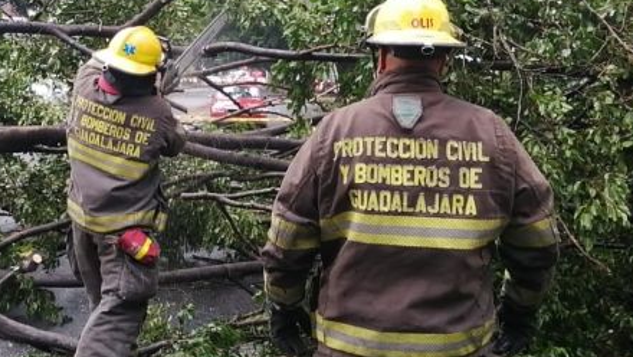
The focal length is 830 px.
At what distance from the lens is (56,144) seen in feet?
15.2

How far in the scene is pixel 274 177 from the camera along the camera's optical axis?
15.8 ft

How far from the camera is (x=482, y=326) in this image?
2.29 meters

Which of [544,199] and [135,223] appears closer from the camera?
[544,199]

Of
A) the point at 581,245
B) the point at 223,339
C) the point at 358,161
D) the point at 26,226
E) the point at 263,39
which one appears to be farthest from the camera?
the point at 263,39

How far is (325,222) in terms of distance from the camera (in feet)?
7.55

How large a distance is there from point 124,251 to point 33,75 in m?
2.23

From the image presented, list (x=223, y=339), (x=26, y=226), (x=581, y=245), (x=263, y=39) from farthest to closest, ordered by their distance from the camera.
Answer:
(x=263, y=39) > (x=26, y=226) > (x=223, y=339) > (x=581, y=245)

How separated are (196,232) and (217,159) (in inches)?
37.6

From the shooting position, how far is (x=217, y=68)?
4908 mm

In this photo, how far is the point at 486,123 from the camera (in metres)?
2.29

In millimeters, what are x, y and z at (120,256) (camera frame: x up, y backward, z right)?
(-349, -3619, -874)

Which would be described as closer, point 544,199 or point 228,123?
point 544,199

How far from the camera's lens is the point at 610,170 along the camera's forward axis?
319 centimetres

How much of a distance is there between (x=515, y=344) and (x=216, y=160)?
6.95 ft

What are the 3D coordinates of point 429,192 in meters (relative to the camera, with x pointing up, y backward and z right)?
(-0.04, -2.20, 0.29)

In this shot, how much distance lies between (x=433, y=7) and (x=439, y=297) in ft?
2.64

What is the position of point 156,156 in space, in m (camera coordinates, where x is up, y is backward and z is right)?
(0.10, -3.65, -0.72)

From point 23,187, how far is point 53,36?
0.99 metres

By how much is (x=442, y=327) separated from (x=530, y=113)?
54.7 inches

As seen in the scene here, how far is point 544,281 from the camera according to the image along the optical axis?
95.4 inches

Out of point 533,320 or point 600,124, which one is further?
point 600,124

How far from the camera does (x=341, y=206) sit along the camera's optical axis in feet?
7.44
